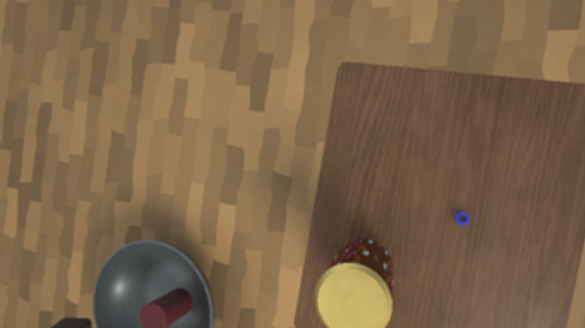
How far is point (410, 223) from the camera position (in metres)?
0.396

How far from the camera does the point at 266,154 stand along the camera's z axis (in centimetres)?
44.8

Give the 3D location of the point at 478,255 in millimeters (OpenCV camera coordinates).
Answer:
(201, 99, 376)

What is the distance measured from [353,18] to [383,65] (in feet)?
0.226

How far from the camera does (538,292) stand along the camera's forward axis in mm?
359

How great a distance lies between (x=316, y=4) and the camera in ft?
1.423

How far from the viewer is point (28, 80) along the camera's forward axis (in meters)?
0.565

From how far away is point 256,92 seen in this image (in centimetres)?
45.4

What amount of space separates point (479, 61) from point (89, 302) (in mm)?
609

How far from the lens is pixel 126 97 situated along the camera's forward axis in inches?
20.11

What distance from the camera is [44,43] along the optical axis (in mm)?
557

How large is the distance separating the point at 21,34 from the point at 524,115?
2.353 ft

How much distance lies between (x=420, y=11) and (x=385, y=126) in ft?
0.441

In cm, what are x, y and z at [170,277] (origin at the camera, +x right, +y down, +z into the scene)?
(-16.4, 15.4, 48.0)
